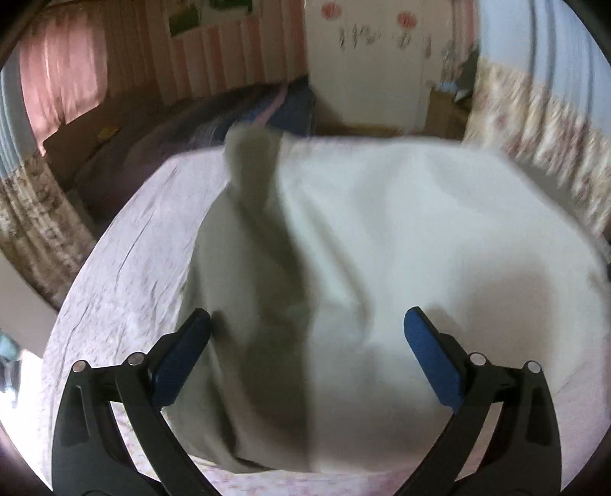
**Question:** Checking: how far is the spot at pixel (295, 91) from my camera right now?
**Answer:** 1.82 m

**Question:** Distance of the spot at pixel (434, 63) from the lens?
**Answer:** 1.63 m

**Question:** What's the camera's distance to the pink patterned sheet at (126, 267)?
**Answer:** 0.24 m

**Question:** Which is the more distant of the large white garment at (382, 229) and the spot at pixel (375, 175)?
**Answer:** The spot at pixel (375, 175)

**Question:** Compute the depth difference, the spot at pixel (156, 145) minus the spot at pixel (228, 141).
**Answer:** 0.95 m

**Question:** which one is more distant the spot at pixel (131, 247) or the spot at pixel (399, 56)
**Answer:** The spot at pixel (399, 56)

